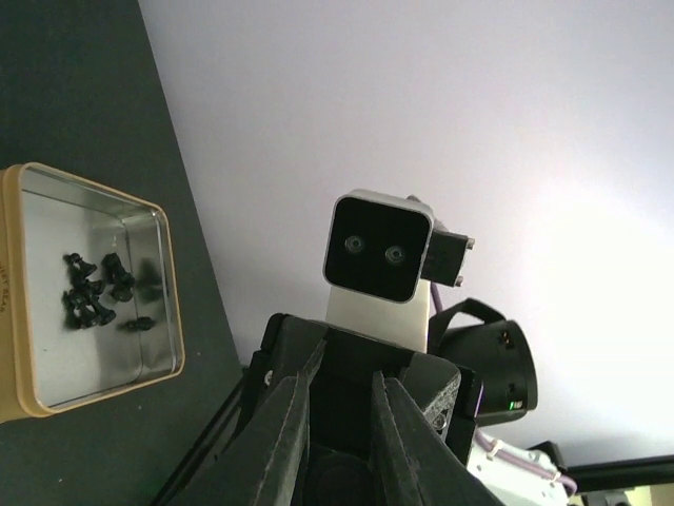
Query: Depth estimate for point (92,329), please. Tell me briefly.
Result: About 0.393 m from the camera.
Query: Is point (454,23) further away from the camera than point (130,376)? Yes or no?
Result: yes
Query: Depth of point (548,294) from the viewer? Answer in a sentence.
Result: It's roughly 0.671 m from the lens.
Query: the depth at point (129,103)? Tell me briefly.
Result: Around 0.528 m.
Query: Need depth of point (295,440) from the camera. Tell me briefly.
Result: 0.064 m from the camera.
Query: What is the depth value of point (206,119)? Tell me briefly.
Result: About 0.680 m from the camera.
